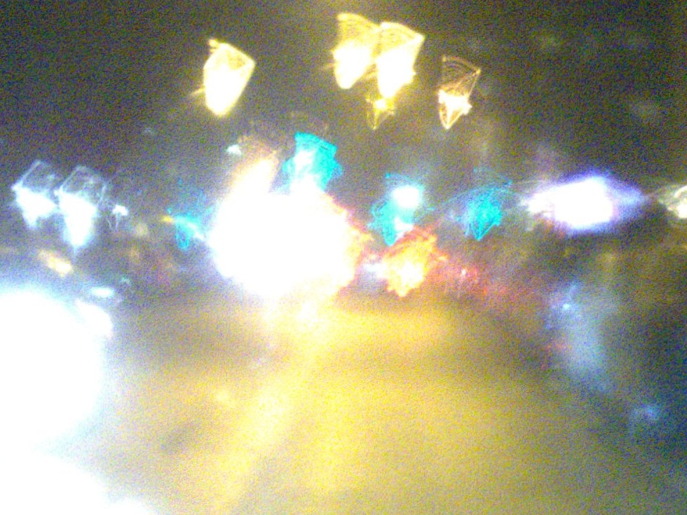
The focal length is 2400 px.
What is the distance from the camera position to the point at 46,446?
17.3 m

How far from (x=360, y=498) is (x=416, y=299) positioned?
39858mm

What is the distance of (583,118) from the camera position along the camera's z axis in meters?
64.7

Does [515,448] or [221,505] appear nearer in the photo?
[221,505]

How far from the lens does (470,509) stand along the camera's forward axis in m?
14.1

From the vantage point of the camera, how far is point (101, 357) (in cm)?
1775

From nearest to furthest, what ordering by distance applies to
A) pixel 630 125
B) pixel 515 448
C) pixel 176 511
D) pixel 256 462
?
pixel 176 511 < pixel 256 462 < pixel 515 448 < pixel 630 125

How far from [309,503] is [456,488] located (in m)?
1.28

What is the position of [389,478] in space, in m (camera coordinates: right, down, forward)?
(0.31, 1.46, 15.97)

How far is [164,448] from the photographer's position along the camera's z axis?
17928 millimetres

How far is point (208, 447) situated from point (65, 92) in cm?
5068

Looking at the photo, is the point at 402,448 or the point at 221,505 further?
the point at 402,448

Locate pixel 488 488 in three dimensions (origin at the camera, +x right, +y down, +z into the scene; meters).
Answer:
(0.93, 1.46, 15.28)

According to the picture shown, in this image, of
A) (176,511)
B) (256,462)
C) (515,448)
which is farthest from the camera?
(515,448)

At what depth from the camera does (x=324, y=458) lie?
1720 cm

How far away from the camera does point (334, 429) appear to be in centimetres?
2026

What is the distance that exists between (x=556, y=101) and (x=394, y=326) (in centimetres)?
1287

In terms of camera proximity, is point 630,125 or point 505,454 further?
point 630,125

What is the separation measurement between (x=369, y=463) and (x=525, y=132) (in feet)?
158

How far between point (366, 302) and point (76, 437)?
36.7m

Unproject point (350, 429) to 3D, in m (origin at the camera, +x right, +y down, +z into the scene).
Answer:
(0.06, 1.45, 20.34)

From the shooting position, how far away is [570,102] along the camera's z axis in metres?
64.7

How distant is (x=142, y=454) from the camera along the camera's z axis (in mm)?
17406
